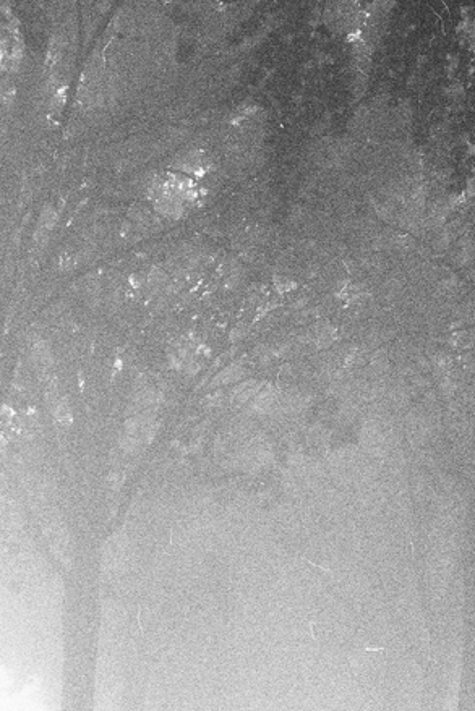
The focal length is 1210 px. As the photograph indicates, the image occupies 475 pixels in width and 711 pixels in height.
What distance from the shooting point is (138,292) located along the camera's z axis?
23274 millimetres

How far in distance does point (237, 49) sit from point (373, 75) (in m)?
5.42

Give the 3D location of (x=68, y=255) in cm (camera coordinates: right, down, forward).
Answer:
(-300, -175, 2189)

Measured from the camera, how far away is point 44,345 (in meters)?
27.5

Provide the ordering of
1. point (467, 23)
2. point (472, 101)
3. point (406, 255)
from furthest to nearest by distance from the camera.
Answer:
1. point (406, 255)
2. point (467, 23)
3. point (472, 101)

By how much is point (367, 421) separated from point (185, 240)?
11.0 meters

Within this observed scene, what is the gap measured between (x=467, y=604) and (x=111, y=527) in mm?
8116

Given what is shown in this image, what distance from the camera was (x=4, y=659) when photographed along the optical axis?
39.9m

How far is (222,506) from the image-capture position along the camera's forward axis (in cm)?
3259

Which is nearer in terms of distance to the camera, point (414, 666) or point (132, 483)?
point (132, 483)

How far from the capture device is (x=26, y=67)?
2115 centimetres

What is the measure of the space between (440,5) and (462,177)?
6.01ft

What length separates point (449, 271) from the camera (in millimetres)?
23102

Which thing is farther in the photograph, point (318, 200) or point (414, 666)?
point (414, 666)

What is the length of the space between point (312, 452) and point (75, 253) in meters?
7.28

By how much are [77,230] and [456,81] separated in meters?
8.37

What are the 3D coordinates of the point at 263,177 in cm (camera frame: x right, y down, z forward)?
(38, -262, 1864)

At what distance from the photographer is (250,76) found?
16.2 m

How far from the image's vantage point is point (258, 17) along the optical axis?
15947 millimetres

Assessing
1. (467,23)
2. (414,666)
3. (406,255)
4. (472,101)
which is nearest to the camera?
(472,101)

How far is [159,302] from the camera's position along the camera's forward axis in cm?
2400

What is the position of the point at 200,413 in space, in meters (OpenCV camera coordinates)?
(-0.81, 1.27, 26.25)

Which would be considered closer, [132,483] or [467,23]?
[467,23]
